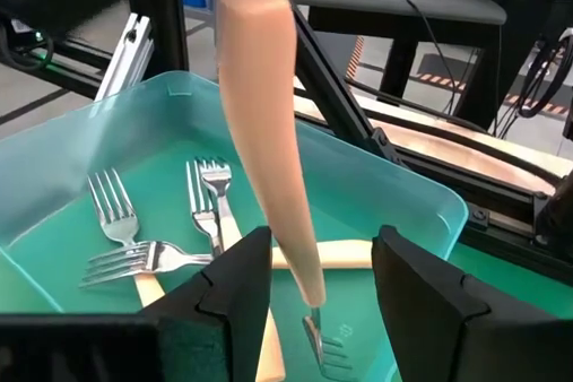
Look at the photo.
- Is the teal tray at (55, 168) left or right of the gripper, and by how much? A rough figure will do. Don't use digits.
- Left by eighteen centimetres
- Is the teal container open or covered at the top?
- Open
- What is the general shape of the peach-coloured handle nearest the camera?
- Long and tapered
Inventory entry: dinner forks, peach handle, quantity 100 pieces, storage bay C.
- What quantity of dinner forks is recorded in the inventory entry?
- 100 pieces
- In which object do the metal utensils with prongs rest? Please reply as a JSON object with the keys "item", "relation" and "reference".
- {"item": "forks", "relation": "in", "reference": "teal tray"}
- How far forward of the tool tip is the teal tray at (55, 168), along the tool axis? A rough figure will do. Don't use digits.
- Fifteen centimetres
